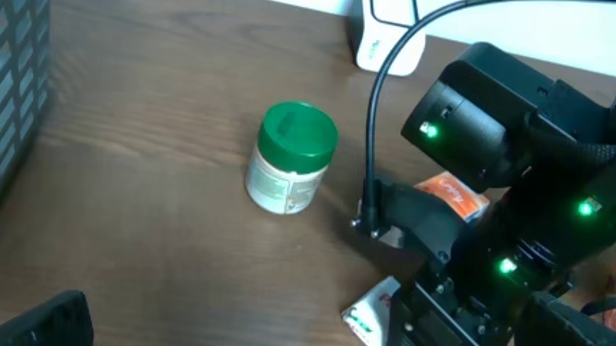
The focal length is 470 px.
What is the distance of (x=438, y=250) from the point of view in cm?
30.5

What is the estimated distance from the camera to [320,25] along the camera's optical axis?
2.173ft

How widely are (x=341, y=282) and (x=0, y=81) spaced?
0.952ft

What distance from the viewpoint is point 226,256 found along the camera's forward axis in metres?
0.39

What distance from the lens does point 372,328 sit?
1.226 ft

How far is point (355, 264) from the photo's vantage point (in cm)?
41.7

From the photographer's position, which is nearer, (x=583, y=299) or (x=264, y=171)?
(x=264, y=171)

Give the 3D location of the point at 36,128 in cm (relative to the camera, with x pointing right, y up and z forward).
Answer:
(-23.0, 3.8, 38.8)

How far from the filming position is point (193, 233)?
0.39m

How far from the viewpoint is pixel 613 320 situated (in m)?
0.42

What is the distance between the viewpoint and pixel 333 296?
391 mm

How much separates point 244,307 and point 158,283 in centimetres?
6.8

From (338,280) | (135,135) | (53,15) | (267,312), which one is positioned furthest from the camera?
(53,15)

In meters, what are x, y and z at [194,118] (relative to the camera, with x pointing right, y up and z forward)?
(-0.116, 0.056, 0.474)

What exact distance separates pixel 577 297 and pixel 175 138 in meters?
0.42

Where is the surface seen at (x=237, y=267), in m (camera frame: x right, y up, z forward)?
(-0.058, -0.077, 0.383)

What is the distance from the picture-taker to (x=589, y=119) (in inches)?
9.33

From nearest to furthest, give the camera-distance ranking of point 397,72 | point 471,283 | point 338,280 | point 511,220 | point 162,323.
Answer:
point 511,220
point 471,283
point 162,323
point 338,280
point 397,72

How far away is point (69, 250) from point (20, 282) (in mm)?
38

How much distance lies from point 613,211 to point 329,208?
26.2 cm

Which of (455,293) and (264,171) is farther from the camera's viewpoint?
(264,171)

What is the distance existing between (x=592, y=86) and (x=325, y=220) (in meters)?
0.59

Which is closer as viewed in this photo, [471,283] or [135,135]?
[471,283]
